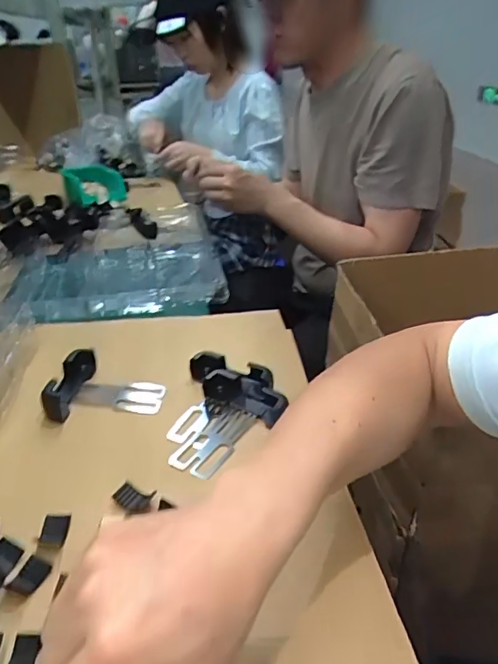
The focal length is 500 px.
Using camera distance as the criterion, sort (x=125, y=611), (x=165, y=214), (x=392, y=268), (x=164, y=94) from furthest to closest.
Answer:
(x=164, y=94) → (x=165, y=214) → (x=392, y=268) → (x=125, y=611)

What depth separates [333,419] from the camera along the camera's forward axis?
32.6 cm

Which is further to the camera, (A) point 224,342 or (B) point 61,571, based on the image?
(A) point 224,342

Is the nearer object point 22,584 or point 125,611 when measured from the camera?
point 125,611

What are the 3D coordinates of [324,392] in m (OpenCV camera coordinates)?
(0.053, 0.042, 0.353)

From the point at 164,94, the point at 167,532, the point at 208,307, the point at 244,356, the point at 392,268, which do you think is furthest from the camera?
the point at 164,94

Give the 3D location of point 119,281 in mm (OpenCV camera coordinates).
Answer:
(-220, -86, 854)

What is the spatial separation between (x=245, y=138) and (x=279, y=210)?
524mm

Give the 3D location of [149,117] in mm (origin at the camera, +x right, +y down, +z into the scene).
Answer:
(-290, -624, 1464)

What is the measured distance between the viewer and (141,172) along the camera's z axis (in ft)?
4.654

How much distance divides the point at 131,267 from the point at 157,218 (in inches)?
8.45

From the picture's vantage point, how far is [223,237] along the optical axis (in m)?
1.475

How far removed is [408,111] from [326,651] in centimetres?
74.6

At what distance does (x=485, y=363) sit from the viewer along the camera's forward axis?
1.078 feet

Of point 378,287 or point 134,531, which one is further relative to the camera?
point 378,287

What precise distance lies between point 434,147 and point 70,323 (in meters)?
0.621

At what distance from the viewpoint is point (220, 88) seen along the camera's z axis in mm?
1407

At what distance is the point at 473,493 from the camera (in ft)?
1.782

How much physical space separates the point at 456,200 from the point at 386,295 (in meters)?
1.211

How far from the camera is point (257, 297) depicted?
1.079 metres

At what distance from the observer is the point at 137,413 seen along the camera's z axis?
53.1 centimetres

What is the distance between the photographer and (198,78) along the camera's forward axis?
52.82 inches

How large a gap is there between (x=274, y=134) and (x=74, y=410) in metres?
0.997
